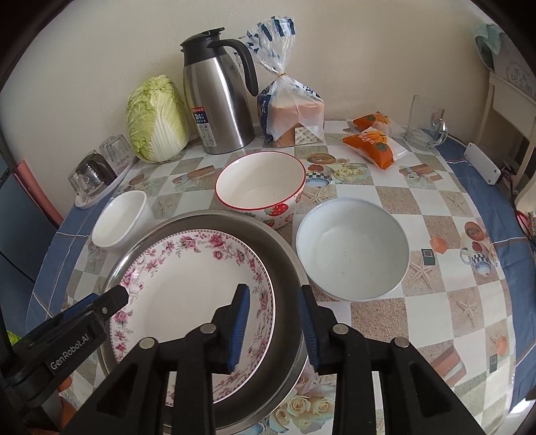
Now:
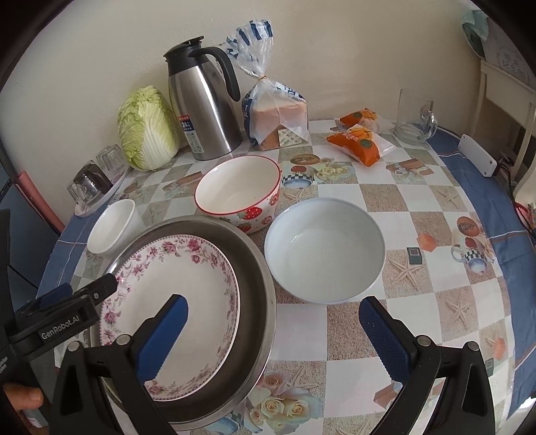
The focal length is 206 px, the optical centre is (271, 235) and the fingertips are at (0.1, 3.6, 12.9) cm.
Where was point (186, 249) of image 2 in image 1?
[207, 244]
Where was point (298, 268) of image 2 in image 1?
[325, 266]
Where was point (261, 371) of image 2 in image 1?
[301, 370]
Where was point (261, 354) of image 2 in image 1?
[300, 353]
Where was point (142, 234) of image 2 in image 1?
[157, 228]
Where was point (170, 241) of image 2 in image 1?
[190, 235]
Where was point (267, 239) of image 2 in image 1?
[298, 235]
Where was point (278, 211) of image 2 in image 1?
[301, 209]
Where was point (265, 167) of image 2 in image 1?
[289, 164]
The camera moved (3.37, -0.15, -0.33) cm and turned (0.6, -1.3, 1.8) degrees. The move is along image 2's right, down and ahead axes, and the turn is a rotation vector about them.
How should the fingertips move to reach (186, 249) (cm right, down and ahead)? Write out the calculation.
Same point in image 1: (207, 244)
Lens distortion: too large to triangulate
Depth by eye ≈ 22.4 cm
Right of the camera ≈ -9.9 cm
Down from the camera ≈ 1.5 cm
From the fingertips = (right, down, depth) - fingertips = (-9.9, 1.5, 22.4) - (0.1, 3.6, 12.9) = (-10.0, -2.1, 9.5) cm
Between the fingers? no
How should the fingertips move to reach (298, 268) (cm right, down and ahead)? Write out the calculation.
Same point in image 1: (325, 266)
Lens distortion: small
With the camera's turn undone = (325, 266) rotated by (-0.6, 1.3, -1.8) degrees = (331, 267)
Parallax in x = 331 - 298 = 33 px
Pixels from centre = 331 - 271 = 60 px
Depth = (focal length * move right - pixels from centre * move ahead) / parallax = (206 * 3.37 - 60 * (-0.33)) / 33 = (694.22 - (-19.8)) / 33 = 714.02 / 33 = 21.6 cm
Right of the camera = (x - centre x) * depth / focal length = (298 - 271) * 21.6 / 206 = 2.8 cm
Down from the camera = (y - centre y) * depth / focal length = (268 - 235) * 21.6 / 206 = 3.5 cm
From the fingertips = (right, down, depth) - fingertips = (2.8, 3.5, 21.6) - (0.1, 3.6, 12.9) = (2.7, -0.1, 8.7) cm
Between the fingers? no
